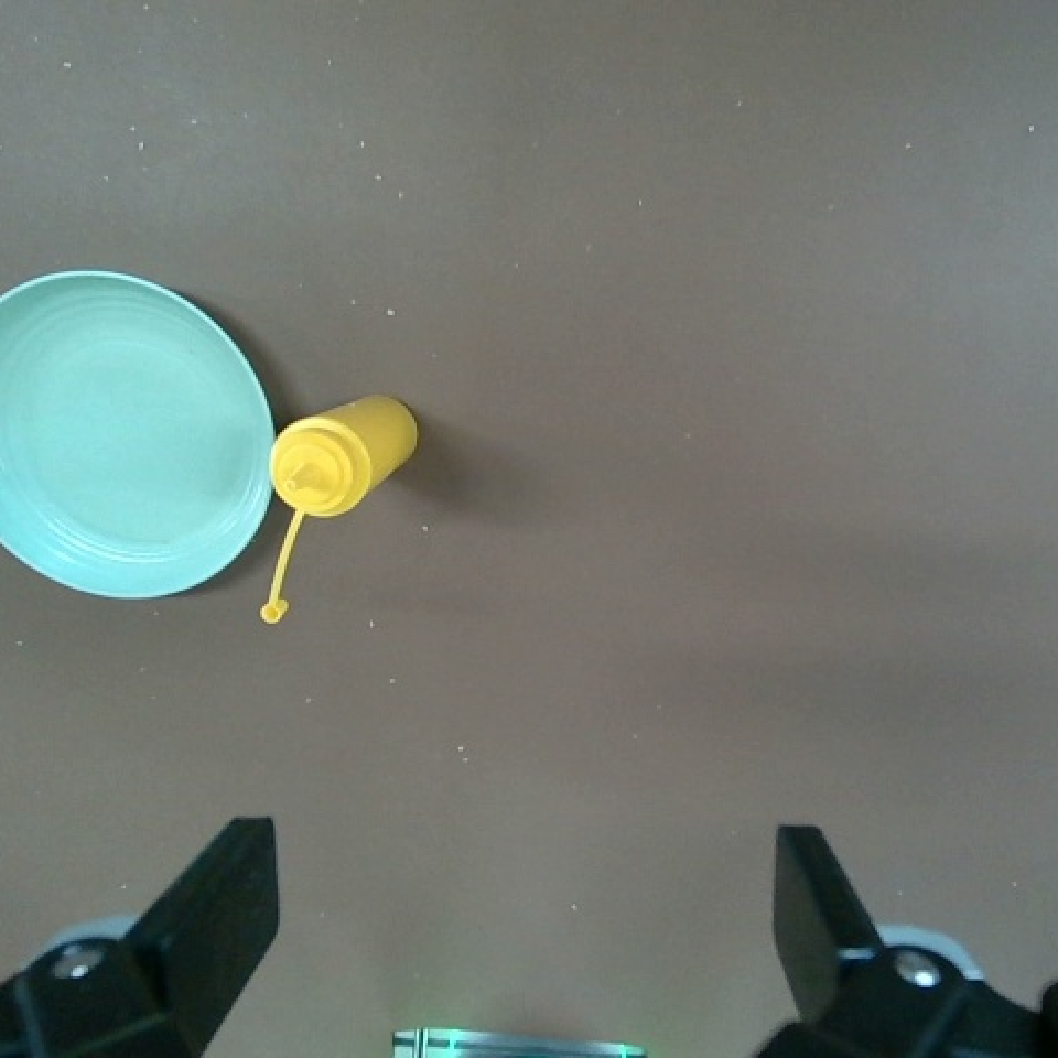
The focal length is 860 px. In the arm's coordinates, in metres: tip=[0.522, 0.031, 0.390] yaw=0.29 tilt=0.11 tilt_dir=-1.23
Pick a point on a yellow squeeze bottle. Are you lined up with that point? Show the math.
Yellow squeeze bottle: at (336, 452)
Going straight down, the gripper lands at: (562, 491)
Error right in the image ≈ -0.100 m
Error up in the image ≈ 0.046 m
Image right, in the arm's axes = (cos(yaw), sin(yaw)) = (cos(0.29), sin(0.29)) = (0.958, 0.286)
Image up, in the arm's axes = (-sin(yaw), cos(yaw)) = (-0.286, 0.958)
Move = error right × image right + error up × image up = -0.100 × (0.958, 0.286) + 0.046 × (-0.286, 0.958) = (-0.109, 0.015) m
Goal = tip + move = (0.522, 0.031) + (-0.109, 0.015) = (0.413, 0.046) m
Distance to move = √((-0.109)² + 0.015²) = 0.110 m
Lined up (within 0.02 m)? 0.110 ≥ 0.02, so no
